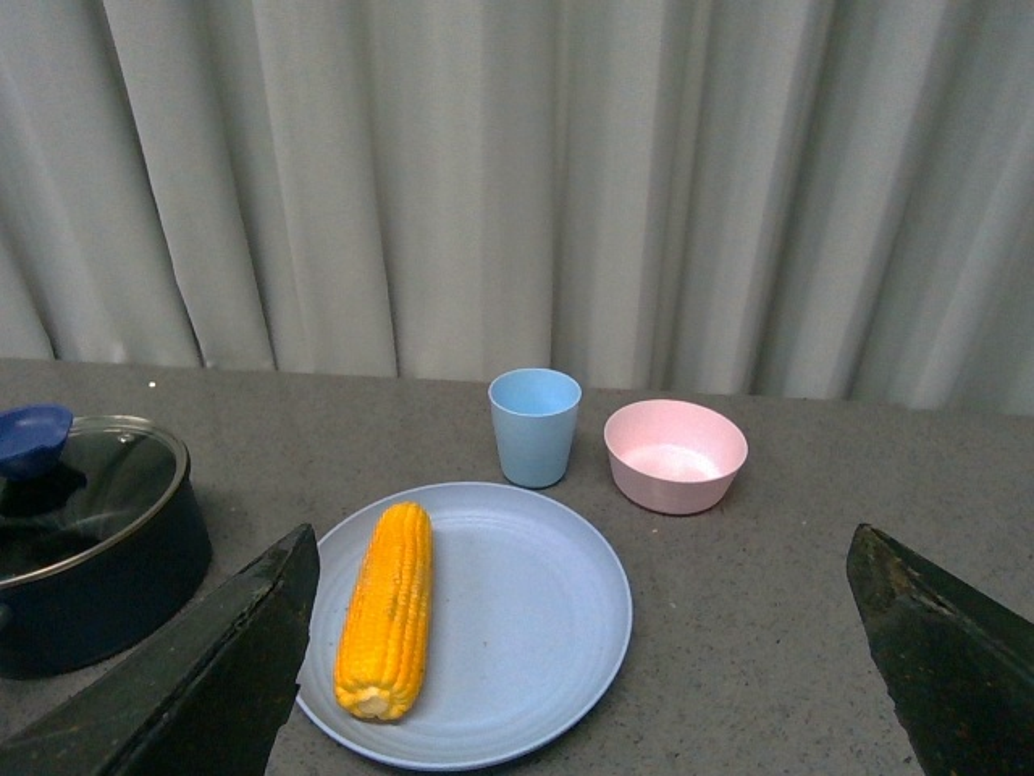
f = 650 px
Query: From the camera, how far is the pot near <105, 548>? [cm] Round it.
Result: roughly 38 cm
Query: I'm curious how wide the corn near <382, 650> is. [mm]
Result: roughly 48 mm
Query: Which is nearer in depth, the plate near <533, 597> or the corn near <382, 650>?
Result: the corn
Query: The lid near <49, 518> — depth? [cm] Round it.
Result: roughly 49 cm
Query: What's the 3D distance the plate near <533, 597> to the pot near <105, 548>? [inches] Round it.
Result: roughly 11 in
